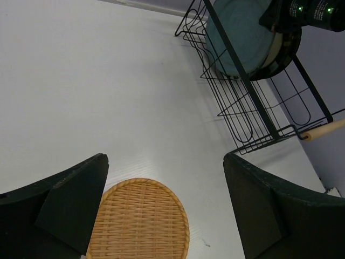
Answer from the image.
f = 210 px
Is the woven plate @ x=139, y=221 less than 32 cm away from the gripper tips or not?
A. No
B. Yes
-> B
